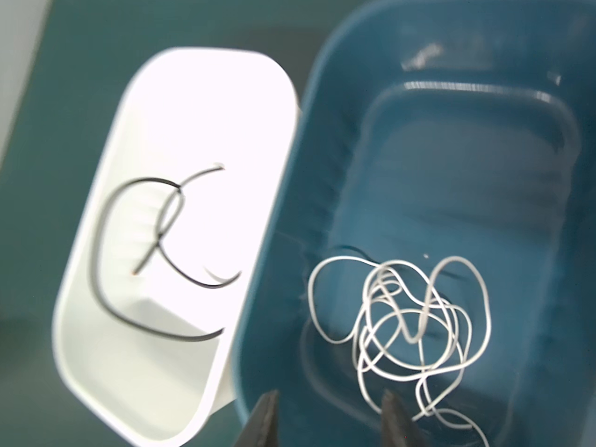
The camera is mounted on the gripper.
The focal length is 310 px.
**Question:** Compared with the right side of the image, does the left side show more or less of the blue tray seen at 491,103?
**Answer:** Less

**Question:** If this image were split down the middle into two tiles, which tile would hold the part of the blue tray seen at 491,103, right or left?
**Answer:** Right

